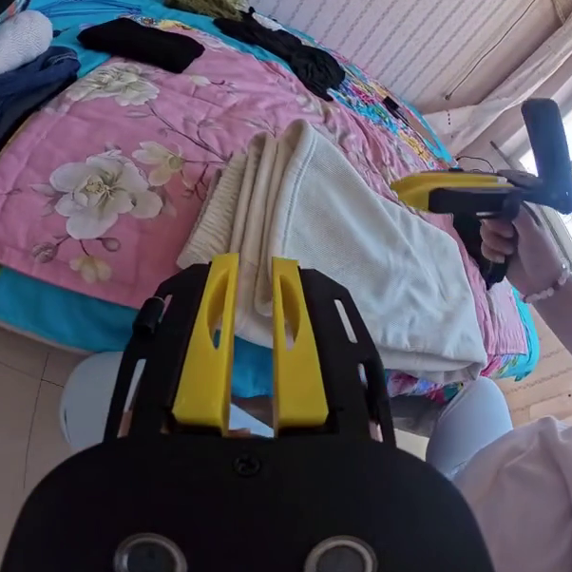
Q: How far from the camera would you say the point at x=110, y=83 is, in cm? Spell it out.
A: Thirty centimetres
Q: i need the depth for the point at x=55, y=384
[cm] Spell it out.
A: Fifty-two centimetres
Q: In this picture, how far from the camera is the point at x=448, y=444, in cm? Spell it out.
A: Forty-one centimetres
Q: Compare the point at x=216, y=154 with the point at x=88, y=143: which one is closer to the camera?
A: The point at x=88, y=143
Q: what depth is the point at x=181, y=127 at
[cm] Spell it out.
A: Thirty-three centimetres
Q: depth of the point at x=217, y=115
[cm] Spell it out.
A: Forty centimetres
